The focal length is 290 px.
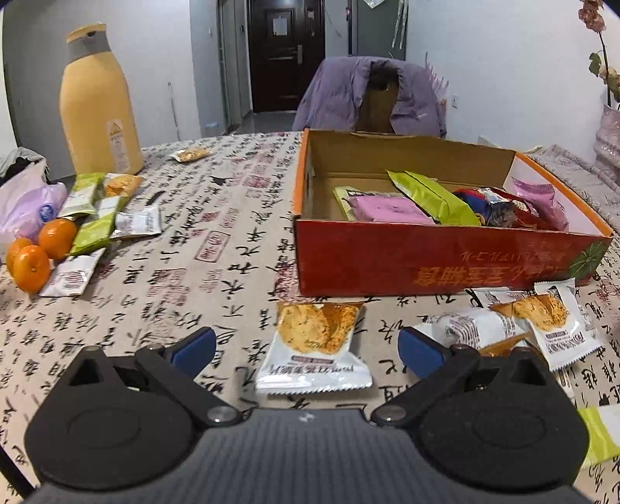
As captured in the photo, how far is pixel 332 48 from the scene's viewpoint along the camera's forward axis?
355.5 cm

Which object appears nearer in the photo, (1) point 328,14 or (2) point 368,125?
(2) point 368,125

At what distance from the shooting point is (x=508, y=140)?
1.054 meters

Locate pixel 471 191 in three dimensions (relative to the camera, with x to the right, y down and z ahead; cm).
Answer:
(18.2, -7.5, 28.1)

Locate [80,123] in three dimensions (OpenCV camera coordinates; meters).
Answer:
(-0.374, -0.222, 0.325)

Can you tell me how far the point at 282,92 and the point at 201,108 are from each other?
2.103 meters

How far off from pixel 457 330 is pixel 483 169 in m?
0.330

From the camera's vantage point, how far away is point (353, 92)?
38.00 inches

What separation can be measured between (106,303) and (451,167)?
44.8cm

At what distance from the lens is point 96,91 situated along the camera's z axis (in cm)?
31.3

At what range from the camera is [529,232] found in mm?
168

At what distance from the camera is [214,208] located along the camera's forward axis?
33.1 cm

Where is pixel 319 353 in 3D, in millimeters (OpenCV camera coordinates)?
(7, 57, 169)

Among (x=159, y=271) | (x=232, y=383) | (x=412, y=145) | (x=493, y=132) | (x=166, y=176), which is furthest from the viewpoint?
(x=493, y=132)

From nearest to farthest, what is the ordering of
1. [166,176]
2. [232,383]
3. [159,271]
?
[232,383] < [159,271] < [166,176]

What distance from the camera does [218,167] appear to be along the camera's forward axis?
16.90 inches

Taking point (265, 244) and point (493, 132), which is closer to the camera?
point (265, 244)

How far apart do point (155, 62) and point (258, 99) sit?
2350 mm

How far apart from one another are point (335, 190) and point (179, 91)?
255.7 cm

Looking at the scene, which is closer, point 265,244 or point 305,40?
point 265,244

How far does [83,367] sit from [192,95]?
8.955 ft

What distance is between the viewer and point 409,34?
2041 mm

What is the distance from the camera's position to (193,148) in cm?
50.0
